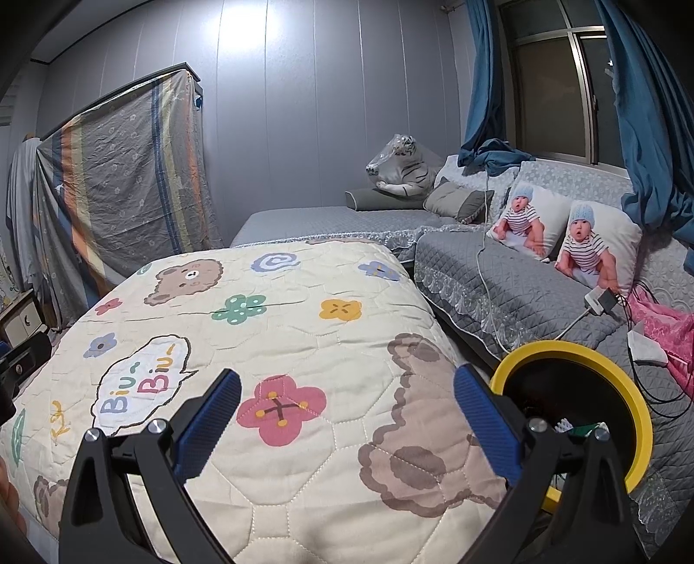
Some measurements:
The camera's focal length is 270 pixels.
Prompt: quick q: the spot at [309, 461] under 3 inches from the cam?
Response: No.

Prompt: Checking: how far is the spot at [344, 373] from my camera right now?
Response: 10.1 inches.

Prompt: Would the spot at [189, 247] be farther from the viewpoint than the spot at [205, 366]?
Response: Yes.

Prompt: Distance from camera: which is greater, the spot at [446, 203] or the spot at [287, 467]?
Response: The spot at [446, 203].

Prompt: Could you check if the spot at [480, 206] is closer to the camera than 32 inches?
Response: No.

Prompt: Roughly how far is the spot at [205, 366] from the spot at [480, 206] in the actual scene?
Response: 65.8 inches.

